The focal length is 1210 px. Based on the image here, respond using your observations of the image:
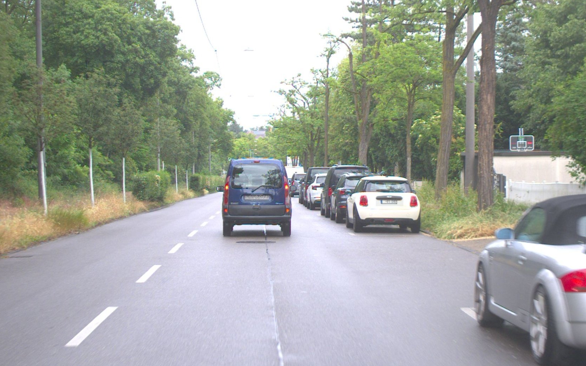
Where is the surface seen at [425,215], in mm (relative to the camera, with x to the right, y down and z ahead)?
(3361, 806, 30641)

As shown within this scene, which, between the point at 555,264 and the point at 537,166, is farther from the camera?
the point at 537,166

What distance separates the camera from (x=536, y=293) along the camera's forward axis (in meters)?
10.0

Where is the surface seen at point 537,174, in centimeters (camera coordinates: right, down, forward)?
(927, -31, 4602)

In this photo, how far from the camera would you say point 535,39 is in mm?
66640

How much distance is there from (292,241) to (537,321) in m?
16.1

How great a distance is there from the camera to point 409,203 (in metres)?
30.5

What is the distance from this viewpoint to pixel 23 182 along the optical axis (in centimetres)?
5708

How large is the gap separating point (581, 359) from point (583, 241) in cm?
101

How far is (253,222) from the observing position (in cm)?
2769

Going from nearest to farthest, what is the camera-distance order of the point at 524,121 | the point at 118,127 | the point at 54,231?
the point at 54,231, the point at 118,127, the point at 524,121

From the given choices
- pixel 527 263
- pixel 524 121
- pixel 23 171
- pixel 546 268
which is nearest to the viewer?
pixel 546 268

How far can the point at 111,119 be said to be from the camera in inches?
1609

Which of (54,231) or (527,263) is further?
(54,231)

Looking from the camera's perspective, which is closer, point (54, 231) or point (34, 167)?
point (54, 231)

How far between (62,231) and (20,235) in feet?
14.6

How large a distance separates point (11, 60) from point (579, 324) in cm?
1684

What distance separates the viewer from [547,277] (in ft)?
31.2

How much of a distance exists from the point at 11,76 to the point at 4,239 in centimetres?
314

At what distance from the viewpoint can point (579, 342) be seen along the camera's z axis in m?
8.92

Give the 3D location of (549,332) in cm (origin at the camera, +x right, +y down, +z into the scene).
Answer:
(200, 116, 948)

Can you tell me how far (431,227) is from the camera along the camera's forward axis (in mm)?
31721

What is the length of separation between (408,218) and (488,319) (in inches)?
743
